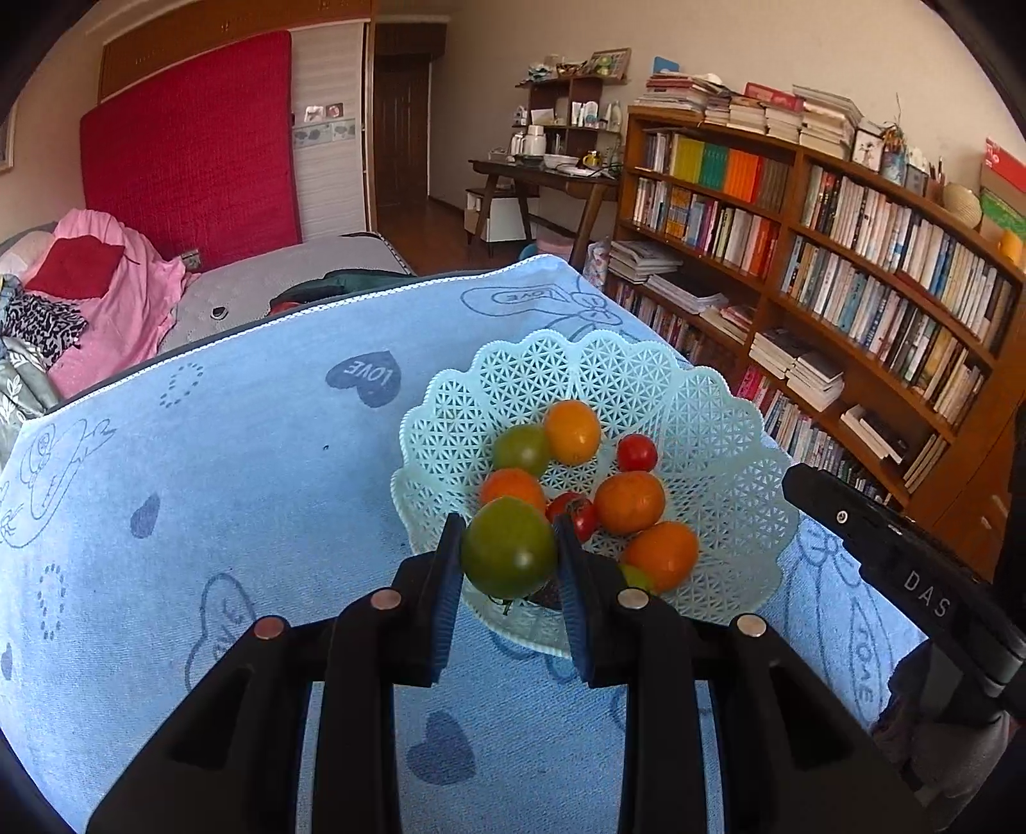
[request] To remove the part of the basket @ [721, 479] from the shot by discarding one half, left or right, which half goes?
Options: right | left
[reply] right
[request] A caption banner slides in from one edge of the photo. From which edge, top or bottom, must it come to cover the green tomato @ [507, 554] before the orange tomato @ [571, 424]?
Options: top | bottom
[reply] bottom
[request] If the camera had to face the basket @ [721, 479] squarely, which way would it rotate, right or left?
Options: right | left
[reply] right
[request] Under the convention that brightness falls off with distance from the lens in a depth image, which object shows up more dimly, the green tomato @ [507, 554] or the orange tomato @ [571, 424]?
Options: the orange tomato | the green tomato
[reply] the orange tomato
